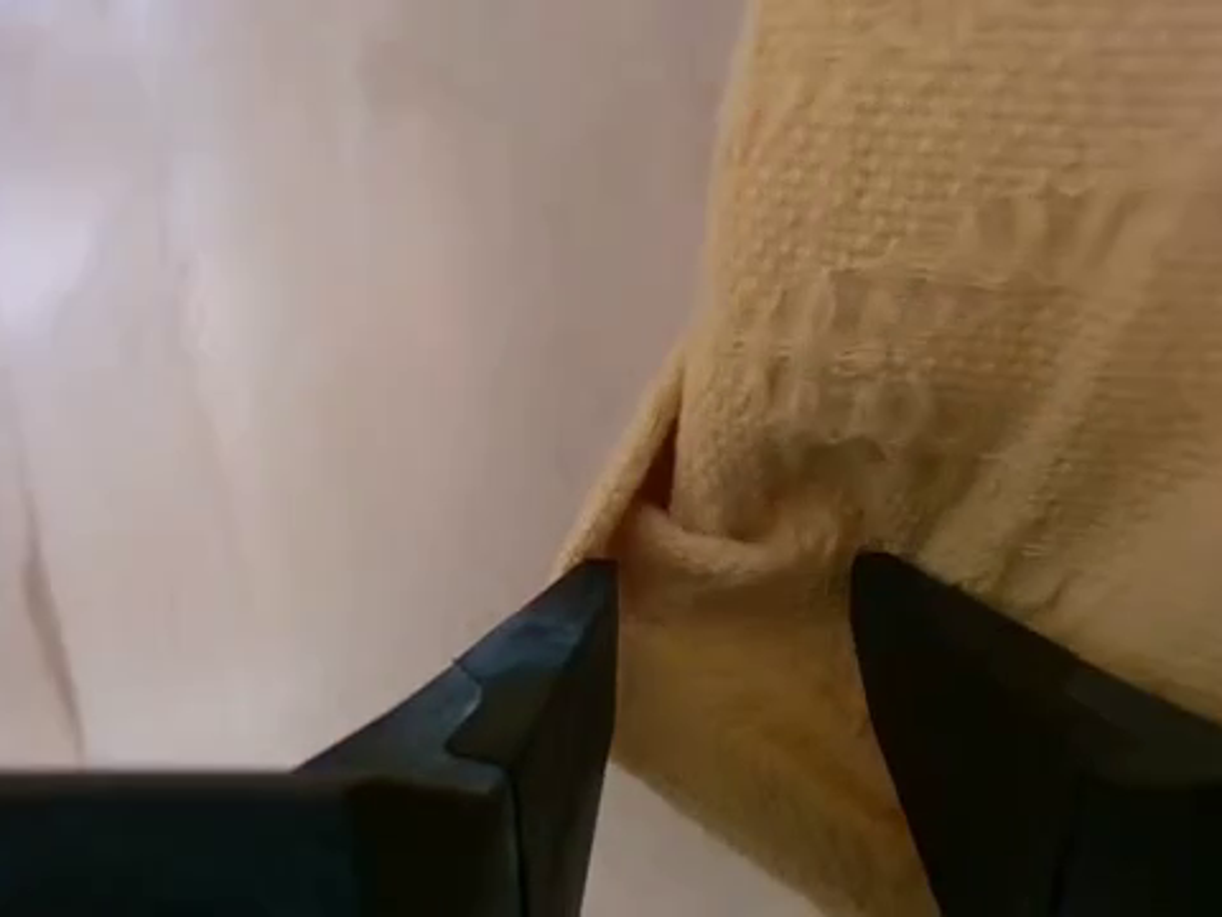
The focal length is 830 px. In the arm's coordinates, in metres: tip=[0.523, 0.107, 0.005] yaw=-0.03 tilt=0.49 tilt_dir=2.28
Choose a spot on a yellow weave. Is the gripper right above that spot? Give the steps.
Yellow weave: pixel (1070, 332)
Where the gripper would land: (740, 603)
Offset right in the image ~ 0.039 m
Offset up in the image ~ 0.033 m
Image right, in the arm's axes = (cos(yaw), sin(yaw)) = (cos(-0.03), sin(-0.03)) = (1.000, -0.030)
Image up, in the arm's axes = (-sin(yaw), cos(yaw)) = (0.030, 1.000)
Move = offset right * image right + offset up * image up = 0.039 * (1.000, -0.030) + 0.033 * (0.030, 1.000) = (0.040, 0.032) m
New position = tip + move = (0.523, 0.107) + (0.040, 0.032) = (0.563, 0.139) m
Length of the move = sqrt(0.040**2 + 0.032**2) = 0.051 m
Lined up (within 0.02 m)? 0.051 >= 0.02, so no
